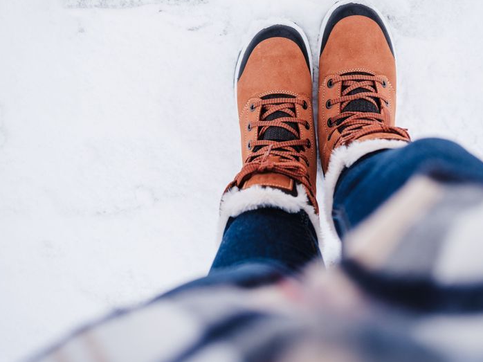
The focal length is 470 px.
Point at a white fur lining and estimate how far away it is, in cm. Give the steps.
Location: (261, 201)
Endpoints: (219, 206), (308, 201)
Span in the image = √((308 − 219)² + (206 − 201)²) = 89 px
True span ≈ 9.3 cm
Depth = focal length × true span / span in the image = 470 × 9.3 / 89 = 49.1 cm
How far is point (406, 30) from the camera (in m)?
0.662
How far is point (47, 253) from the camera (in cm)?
67.0
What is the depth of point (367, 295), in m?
0.256
